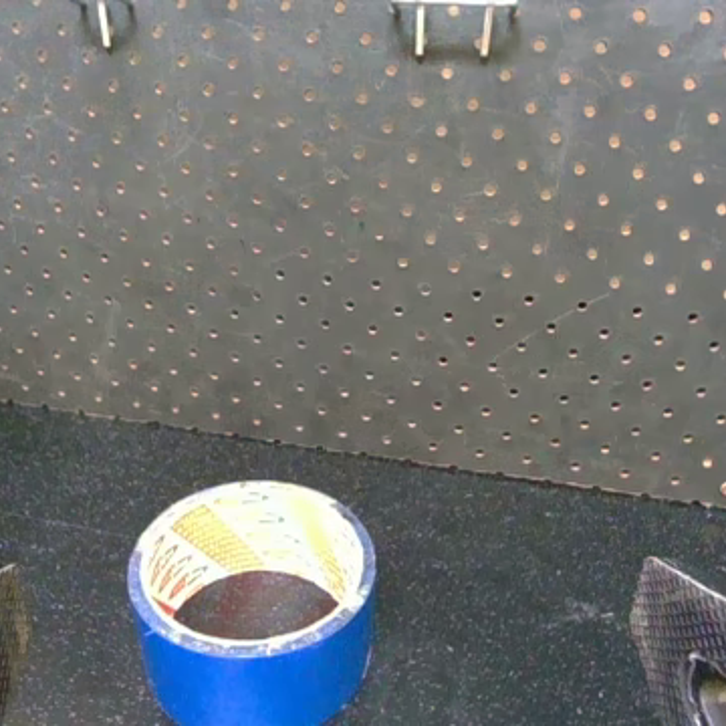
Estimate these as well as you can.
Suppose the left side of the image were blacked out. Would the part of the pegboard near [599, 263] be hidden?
no
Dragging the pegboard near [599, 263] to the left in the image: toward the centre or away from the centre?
toward the centre
